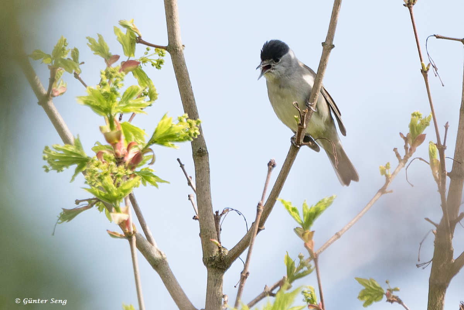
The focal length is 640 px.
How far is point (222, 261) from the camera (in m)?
0.276
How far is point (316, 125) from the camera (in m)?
0.520
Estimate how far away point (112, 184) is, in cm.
21.7
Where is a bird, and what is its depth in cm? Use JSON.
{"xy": [299, 91], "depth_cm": 48.7}
